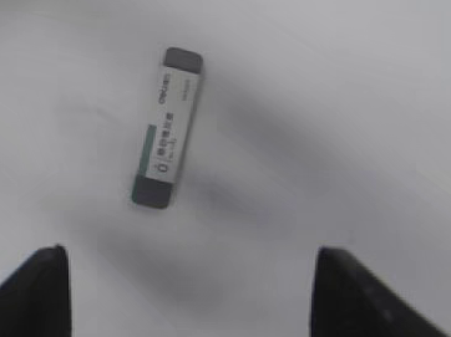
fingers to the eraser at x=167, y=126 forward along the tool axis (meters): 0.123
